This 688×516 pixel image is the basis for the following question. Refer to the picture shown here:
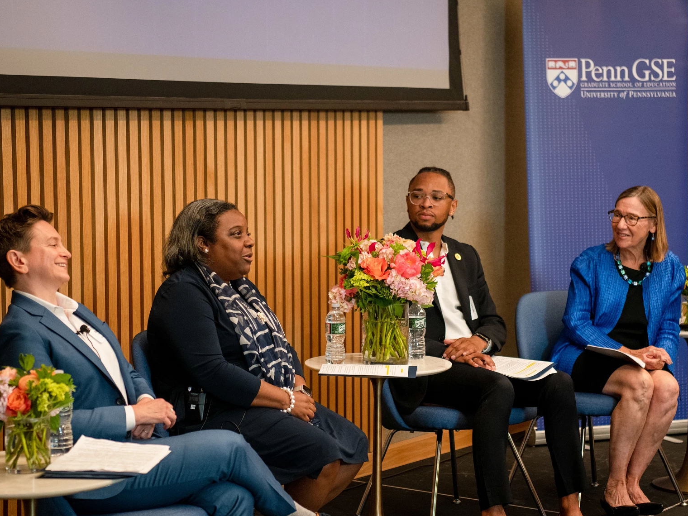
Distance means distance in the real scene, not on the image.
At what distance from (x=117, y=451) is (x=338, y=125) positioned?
9.09 feet

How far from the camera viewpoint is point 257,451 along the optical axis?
332cm

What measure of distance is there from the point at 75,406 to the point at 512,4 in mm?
4176

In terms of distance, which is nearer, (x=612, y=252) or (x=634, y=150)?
(x=612, y=252)

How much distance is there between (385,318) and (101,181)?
1273mm

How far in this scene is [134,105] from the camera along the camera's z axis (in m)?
3.96

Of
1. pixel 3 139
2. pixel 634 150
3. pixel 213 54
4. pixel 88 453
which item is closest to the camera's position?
pixel 88 453

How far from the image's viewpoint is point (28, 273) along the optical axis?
2.87 meters

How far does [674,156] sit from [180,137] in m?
3.32

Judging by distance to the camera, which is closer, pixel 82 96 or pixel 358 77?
pixel 82 96

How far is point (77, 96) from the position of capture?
3.77 m

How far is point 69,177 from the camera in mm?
3804

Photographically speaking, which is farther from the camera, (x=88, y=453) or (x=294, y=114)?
(x=294, y=114)

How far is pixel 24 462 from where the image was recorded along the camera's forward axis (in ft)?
8.32

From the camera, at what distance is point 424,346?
3915mm

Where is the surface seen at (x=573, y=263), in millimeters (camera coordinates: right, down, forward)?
(1103, 27, 4591)

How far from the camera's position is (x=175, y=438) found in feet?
9.20

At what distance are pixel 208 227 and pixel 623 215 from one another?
2120 millimetres

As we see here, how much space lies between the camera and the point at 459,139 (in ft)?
18.6

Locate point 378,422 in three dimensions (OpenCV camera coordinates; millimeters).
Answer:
(139, 667, 3885)

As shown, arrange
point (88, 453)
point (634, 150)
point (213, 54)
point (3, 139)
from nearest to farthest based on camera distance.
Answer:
point (88, 453)
point (3, 139)
point (213, 54)
point (634, 150)

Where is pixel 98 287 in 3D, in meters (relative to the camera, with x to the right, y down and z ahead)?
(-0.99, 0.12, 3.91)

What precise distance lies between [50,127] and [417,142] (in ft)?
7.52
